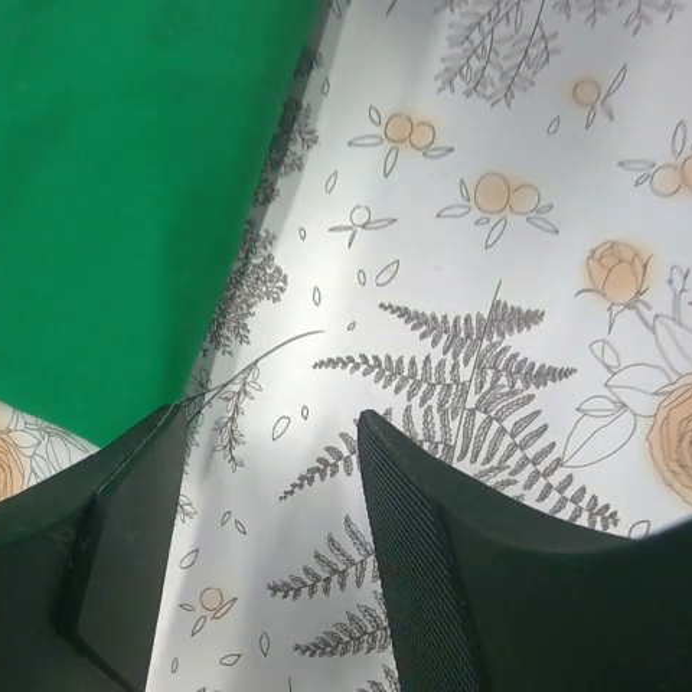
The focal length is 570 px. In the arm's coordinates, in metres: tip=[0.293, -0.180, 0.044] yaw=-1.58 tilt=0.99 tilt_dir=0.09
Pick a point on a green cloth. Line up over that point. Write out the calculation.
Green cloth: at (42, 165)
Spot straight below the gripper: (283, 418)
Error right in the image ≈ -0.073 m
Error up in the image ≈ 0.077 m
Image right, in the arm's axes = (cos(yaw), sin(yaw)) = (cos(-1.58), sin(-1.58)) = (-0.009, -1.000)
Image up, in the arm's axes = (-sin(yaw), cos(yaw)) = (1.000, -0.009)
Move = error right * image right + error up * image up = -0.073 * (-0.009, -1.000) + 0.077 * (1.000, -0.009) = (0.078, 0.072) m
New position = tip + move = (0.293, -0.180) + (0.078, 0.072) = (0.371, -0.108) m
Length of the move = sqrt(0.078^2 + 0.072^2) = 0.106 m
Lined up before moving (within 0.02 m)? 0.106 >= 0.02, so no
